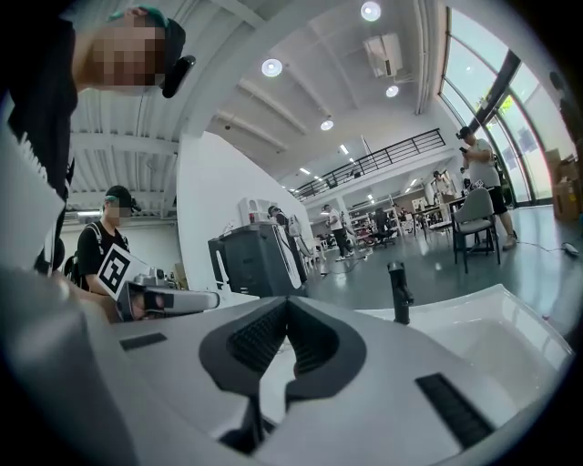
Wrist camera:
I wonder if the spot at (230, 278) is further away from the camera than the spot at (284, 191). Write 1 for yes and 0 for no.
0
how far past the spot at (216, 163) is the spot at (355, 126), depth-wise
Reply in plain English.
Approximately 7.6 feet.
The spot at (235, 274) nearer to the lens than the spot at (361, 282)? Write 1 for yes and 0 for no.
1
What's the camera depth reading for the spot at (234, 217)? Reply in plain English.
The spot at (234, 217) sits about 8.4 feet away.
need distance the spot at (235, 274) to the spot at (361, 282)
Reply in plain English.
I get 5.4 feet.
